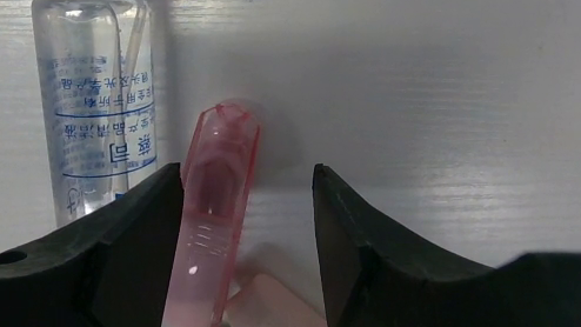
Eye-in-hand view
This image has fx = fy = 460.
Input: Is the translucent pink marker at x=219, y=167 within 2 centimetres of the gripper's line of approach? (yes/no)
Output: yes
